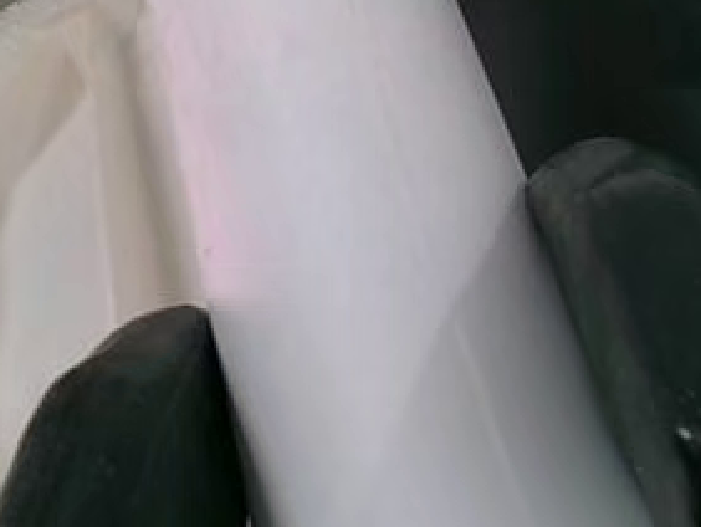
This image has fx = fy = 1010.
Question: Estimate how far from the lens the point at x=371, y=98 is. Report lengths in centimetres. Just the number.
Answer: 8.8

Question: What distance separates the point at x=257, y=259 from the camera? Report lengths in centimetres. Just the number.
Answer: 8.5

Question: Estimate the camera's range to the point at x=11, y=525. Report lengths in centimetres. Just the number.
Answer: 6.6

